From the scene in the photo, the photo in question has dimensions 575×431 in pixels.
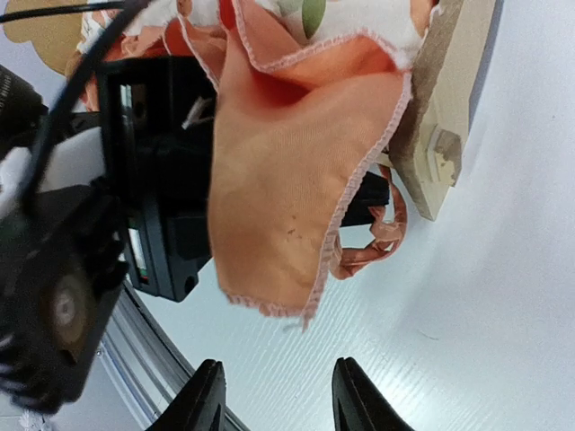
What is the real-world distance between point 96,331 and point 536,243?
208mm

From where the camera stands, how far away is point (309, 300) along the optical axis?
0.072 m

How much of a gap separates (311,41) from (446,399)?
211mm

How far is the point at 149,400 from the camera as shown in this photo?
0.874 ft

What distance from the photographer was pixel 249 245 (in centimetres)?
7.6

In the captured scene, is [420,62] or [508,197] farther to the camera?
[508,197]

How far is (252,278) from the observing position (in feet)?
0.247

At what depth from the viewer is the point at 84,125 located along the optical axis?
0.120 m

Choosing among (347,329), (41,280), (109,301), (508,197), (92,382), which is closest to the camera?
(41,280)

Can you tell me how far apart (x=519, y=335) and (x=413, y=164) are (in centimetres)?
12.8

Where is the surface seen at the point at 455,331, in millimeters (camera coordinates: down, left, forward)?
(68, -103, 153)

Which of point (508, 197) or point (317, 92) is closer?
point (317, 92)

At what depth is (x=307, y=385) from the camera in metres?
0.196

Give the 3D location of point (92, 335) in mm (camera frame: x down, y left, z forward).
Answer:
(30, 47, 63)

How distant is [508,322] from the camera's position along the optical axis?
5.40 inches

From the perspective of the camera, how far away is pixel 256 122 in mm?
81

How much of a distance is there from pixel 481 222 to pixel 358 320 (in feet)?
0.323

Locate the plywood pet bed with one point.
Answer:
(454, 99)
